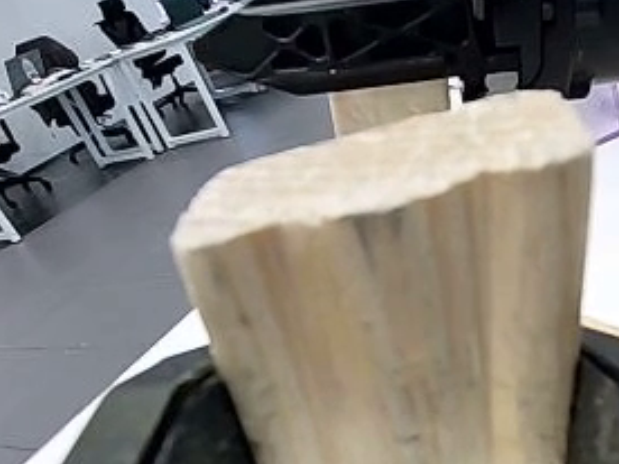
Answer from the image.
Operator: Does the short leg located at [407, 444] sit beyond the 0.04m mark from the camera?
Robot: Yes.
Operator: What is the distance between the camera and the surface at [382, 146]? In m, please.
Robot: Approximately 0.083m.
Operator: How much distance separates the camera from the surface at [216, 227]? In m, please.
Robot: Approximately 0.075m.
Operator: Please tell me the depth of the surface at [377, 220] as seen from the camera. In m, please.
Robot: Approximately 0.070m.
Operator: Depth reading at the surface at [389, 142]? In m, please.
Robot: Approximately 0.084m.
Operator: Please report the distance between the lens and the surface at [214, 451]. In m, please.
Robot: Approximately 0.077m.
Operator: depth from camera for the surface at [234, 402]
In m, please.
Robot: Approximately 0.082m.
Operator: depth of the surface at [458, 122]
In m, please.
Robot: Approximately 0.084m.
